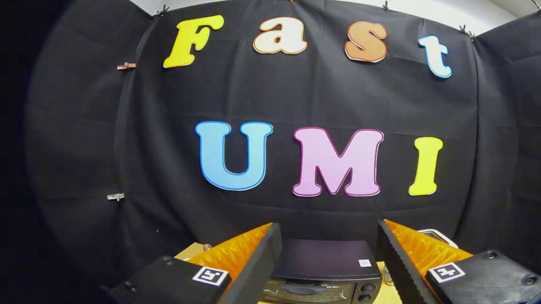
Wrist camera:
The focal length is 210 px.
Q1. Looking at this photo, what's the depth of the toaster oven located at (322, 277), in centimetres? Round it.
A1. 42

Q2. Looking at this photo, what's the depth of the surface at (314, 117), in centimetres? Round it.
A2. 83

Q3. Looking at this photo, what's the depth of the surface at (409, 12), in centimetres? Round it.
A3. 85

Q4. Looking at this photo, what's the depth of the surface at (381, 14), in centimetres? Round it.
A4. 84

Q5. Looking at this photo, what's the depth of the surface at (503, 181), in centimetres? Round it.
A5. 50

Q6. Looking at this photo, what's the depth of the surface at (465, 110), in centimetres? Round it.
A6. 72

